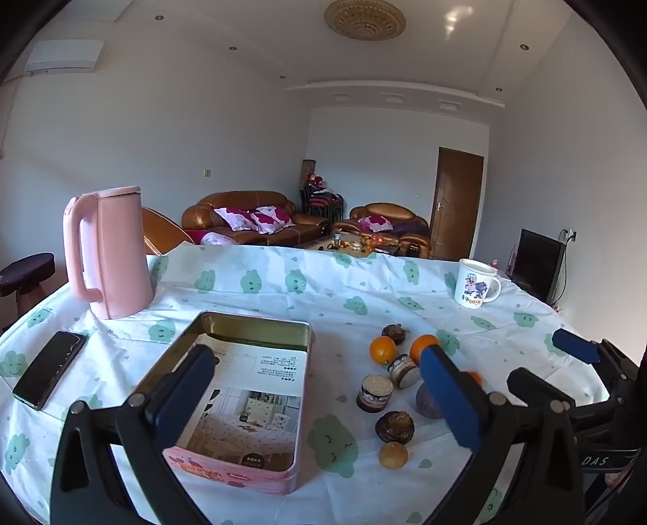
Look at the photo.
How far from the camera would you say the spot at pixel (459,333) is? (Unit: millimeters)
about 383 millimeters

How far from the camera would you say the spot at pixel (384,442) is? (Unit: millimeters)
about 189 millimeters

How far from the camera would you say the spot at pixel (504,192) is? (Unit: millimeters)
about 2640 millimeters

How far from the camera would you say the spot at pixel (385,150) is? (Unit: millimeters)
about 4028 millimeters

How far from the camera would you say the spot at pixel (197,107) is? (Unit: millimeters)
about 2158 millimeters

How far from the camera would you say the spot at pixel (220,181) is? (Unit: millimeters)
about 2889 millimeters

